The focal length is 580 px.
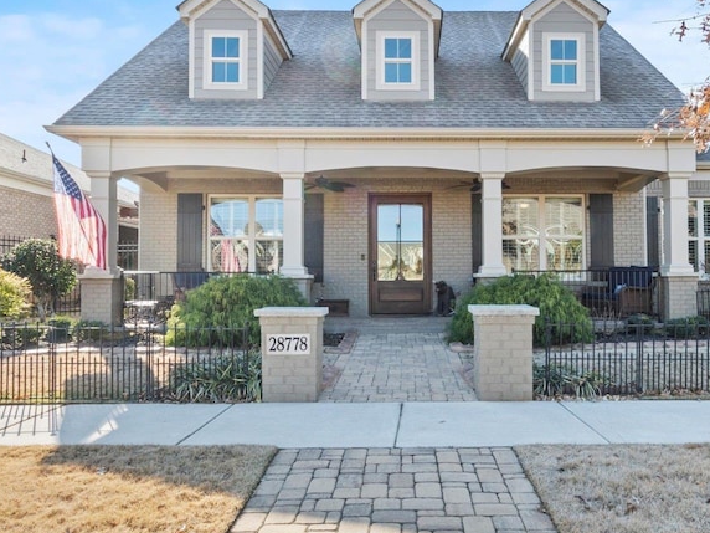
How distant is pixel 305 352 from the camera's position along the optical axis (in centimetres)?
685

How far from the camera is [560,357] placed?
794 centimetres

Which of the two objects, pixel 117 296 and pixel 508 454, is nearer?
pixel 508 454

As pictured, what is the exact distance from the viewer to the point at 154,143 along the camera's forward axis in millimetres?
11875

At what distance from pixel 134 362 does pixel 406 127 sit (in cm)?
645

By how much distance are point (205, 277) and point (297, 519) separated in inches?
377

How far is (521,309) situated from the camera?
21.6 ft

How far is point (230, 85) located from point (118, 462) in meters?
9.49

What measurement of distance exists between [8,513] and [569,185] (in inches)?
495

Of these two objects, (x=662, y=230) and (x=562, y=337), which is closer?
(x=562, y=337)

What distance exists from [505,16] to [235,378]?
44.7 feet

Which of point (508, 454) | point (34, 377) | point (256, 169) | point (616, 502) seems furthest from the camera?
point (256, 169)

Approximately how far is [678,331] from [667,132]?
6.23m

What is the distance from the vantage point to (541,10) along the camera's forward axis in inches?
475

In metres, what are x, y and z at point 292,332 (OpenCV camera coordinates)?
(-0.69, 0.75, 6.86)

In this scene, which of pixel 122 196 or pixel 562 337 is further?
pixel 122 196

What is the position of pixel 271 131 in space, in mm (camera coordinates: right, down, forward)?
(-1581, -2659, 11586)

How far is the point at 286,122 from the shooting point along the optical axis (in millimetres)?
11800

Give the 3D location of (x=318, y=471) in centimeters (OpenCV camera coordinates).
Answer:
(-26, 155, 456)

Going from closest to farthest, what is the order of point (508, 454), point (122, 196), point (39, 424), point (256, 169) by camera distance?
point (508, 454), point (39, 424), point (256, 169), point (122, 196)

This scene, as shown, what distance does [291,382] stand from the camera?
6.88 m

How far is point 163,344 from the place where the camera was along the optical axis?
992 cm

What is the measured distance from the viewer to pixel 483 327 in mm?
6709
